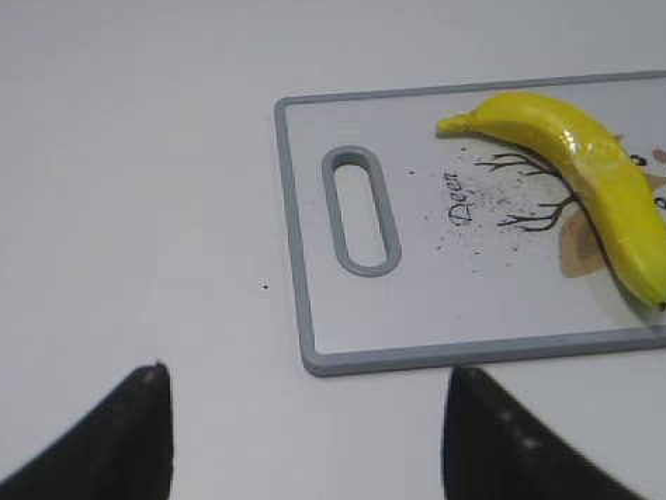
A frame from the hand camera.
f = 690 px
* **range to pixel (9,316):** 39.4 cm
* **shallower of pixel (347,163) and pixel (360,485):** pixel (360,485)
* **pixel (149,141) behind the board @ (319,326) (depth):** 9.2 cm
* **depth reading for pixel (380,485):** 34.4 cm
